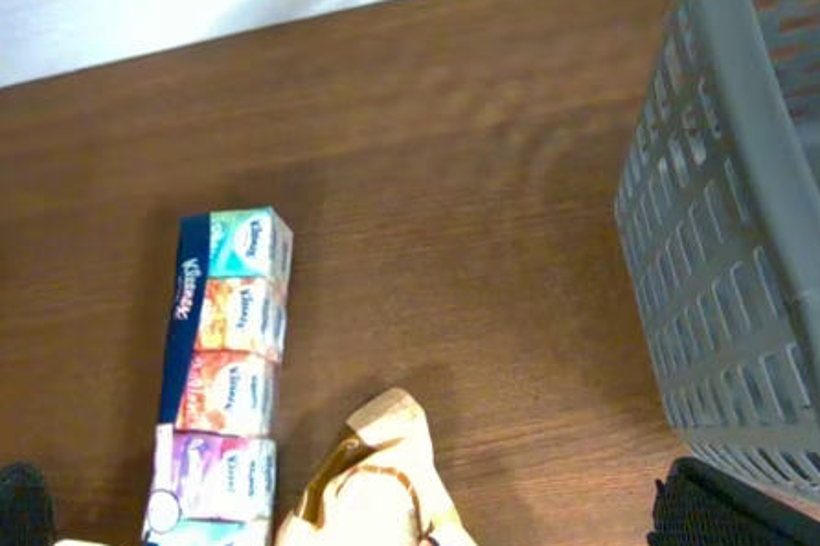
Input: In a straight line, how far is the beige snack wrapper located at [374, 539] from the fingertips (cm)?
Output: roughly 31.3 cm
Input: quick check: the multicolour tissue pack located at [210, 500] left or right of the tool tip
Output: left
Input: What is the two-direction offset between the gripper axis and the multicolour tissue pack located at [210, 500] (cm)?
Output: left: 10.1 cm / down: 21.8 cm
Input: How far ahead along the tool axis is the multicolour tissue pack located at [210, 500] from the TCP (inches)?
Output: roughly 8.2 in
